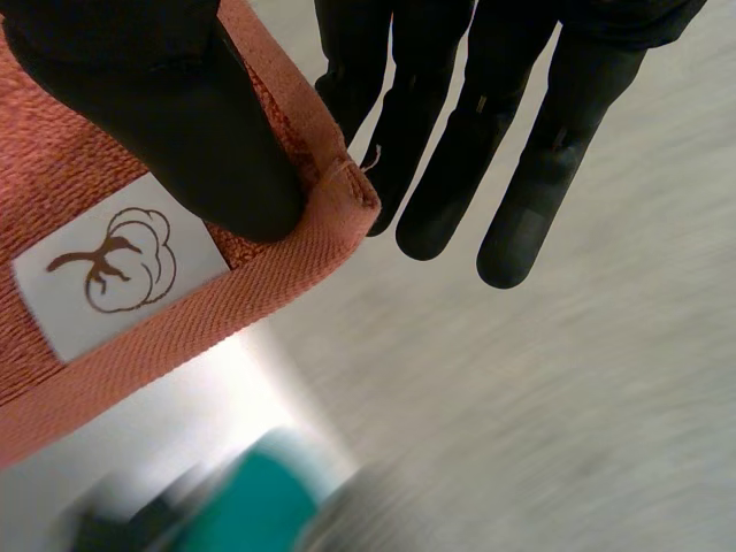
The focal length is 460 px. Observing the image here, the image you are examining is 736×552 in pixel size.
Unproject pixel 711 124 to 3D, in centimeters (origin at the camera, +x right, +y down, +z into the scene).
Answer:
(35.2, -14.9, 45.4)

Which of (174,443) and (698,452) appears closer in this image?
(174,443)

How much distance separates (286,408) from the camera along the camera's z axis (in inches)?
22.04

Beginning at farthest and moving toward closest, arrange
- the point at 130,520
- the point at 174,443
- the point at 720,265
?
1. the point at 720,265
2. the point at 174,443
3. the point at 130,520

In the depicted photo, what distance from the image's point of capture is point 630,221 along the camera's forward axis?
48.5 centimetres

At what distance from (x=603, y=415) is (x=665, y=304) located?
0.486 ft

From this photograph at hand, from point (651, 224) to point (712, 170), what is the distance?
0.077 metres

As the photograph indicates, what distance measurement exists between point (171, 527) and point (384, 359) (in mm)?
314

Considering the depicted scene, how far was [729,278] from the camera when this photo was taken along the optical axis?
1.588 ft

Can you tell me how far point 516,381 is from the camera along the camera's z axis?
1.770ft

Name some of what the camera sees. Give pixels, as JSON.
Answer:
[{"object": "label", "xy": [109, 270]}, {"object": "towel", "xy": [323, 230]}]

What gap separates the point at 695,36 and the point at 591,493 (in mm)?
518

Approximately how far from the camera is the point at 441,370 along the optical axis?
0.549 m

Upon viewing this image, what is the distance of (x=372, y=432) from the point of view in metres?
0.569

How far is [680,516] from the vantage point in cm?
53.9

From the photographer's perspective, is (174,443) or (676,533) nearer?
(174,443)

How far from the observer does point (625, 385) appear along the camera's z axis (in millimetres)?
523

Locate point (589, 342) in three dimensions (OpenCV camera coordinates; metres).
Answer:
(0.259, 0.080, 0.518)
